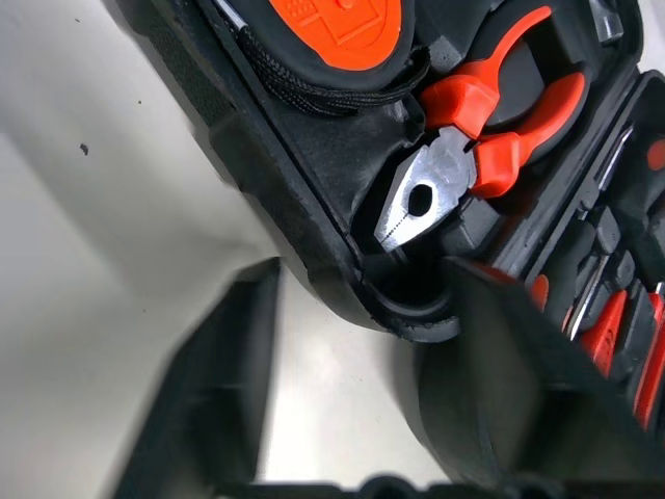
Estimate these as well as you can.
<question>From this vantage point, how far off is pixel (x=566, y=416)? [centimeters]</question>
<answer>approximately 7.0 cm</answer>
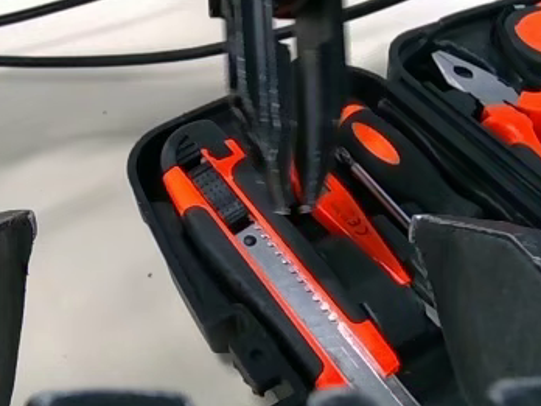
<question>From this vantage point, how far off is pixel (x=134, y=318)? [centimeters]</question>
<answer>approximately 25.2 cm</answer>
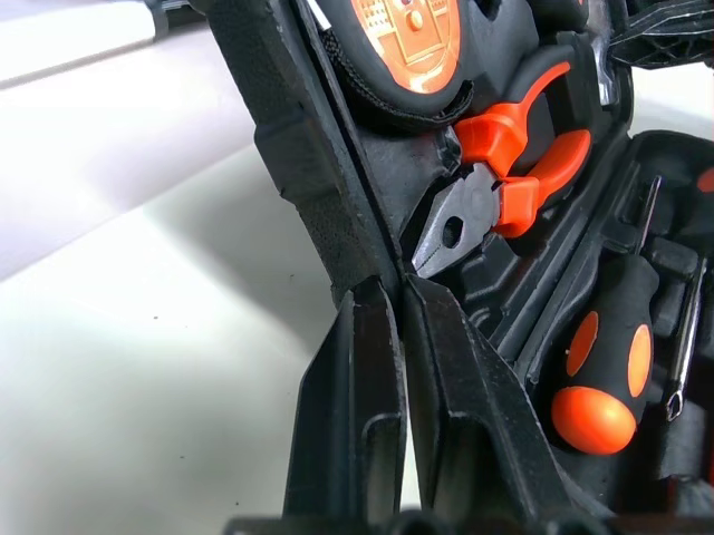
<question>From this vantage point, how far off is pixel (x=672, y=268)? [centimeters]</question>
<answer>approximately 16.3 cm</answer>
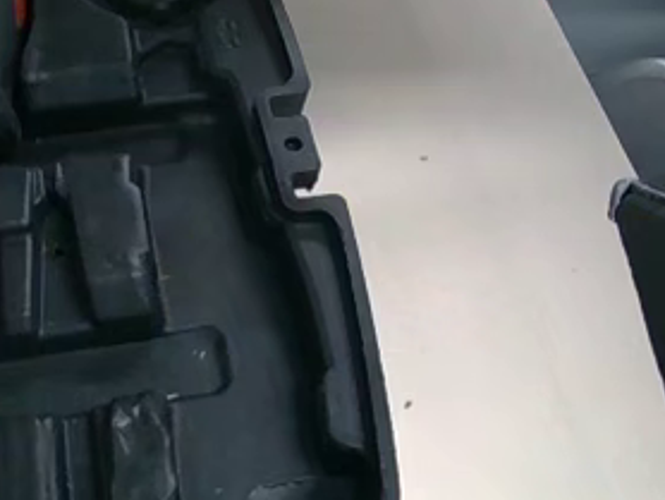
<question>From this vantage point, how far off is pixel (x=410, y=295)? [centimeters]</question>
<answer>approximately 27.5 cm</answer>
